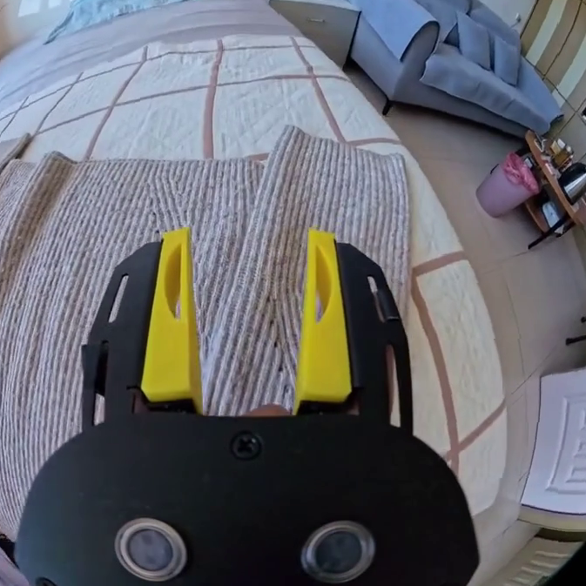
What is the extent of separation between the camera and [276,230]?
0.703ft

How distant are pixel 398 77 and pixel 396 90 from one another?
0.093 metres

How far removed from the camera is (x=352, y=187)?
265 mm

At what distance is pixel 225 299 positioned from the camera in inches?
7.42

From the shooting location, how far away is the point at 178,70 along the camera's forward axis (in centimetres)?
30.1

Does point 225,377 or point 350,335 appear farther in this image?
point 225,377

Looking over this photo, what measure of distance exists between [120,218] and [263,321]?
17.9cm

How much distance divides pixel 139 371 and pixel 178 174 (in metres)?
0.237

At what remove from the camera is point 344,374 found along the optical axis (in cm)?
7.0

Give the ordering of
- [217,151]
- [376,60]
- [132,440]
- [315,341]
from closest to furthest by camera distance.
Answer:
[132,440], [315,341], [217,151], [376,60]

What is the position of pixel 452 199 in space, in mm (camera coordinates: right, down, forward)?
(878, -461, 1112)

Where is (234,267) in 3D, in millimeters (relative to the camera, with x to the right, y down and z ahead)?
(-48, -20, 195)

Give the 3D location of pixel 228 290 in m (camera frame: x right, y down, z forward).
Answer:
(-0.051, -0.002, 0.190)

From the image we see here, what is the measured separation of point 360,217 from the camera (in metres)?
0.253

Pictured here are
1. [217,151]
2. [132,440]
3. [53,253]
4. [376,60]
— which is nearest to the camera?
[132,440]

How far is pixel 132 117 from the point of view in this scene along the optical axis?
25.4cm

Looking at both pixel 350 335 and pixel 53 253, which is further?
pixel 53 253

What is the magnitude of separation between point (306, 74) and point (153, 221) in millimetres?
398

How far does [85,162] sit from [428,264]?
439mm

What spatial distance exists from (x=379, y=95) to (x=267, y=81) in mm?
1488

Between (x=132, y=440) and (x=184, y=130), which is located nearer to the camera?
(x=132, y=440)

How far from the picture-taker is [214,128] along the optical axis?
26.4 cm

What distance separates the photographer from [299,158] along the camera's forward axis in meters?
0.265
